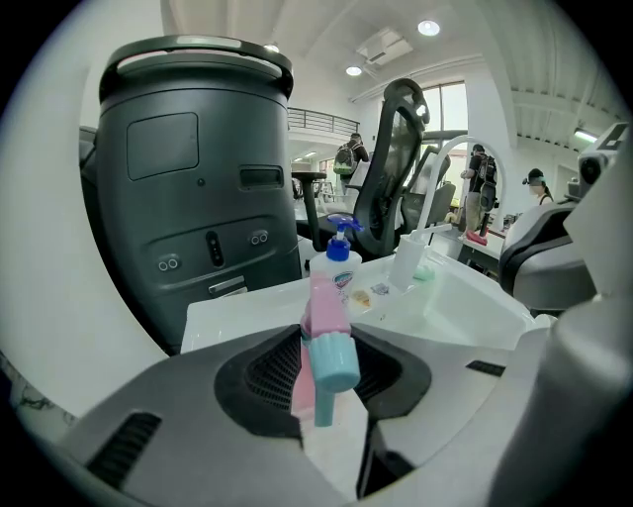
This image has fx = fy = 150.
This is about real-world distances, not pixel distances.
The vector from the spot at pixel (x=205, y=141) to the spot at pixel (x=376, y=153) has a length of 501mm.
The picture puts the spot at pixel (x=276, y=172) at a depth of 365mm.
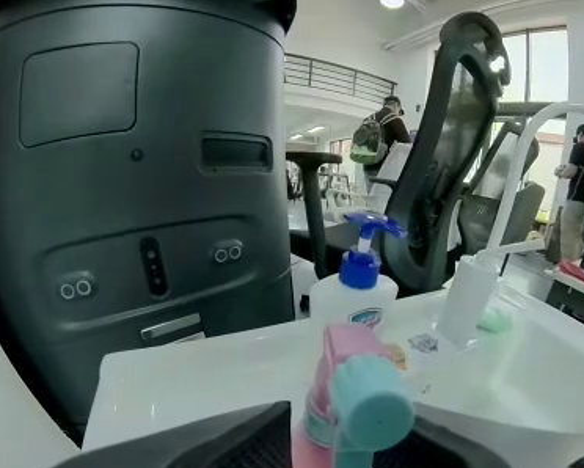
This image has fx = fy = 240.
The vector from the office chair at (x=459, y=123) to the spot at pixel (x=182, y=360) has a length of 723mm.
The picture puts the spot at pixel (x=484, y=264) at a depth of 240mm.
